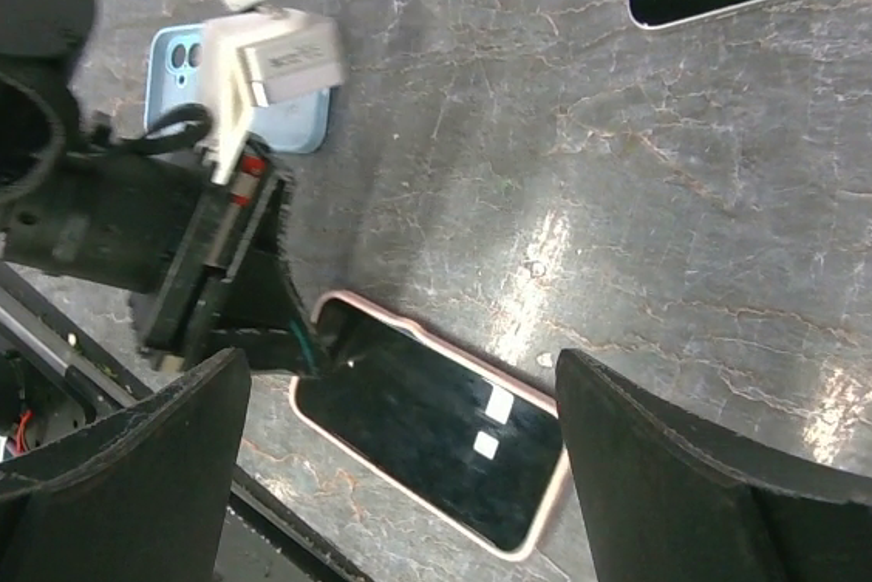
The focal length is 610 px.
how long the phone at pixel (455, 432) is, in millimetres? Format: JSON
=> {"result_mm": 131}
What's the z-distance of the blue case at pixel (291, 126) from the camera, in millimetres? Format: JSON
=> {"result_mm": 350}
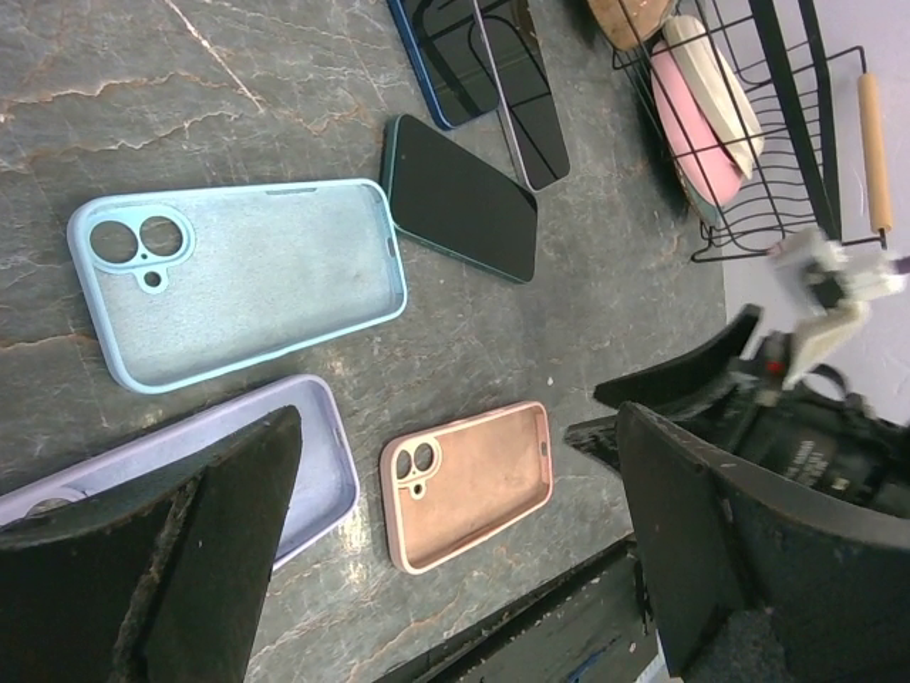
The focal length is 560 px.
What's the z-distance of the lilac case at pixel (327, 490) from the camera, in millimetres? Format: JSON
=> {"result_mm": 274}
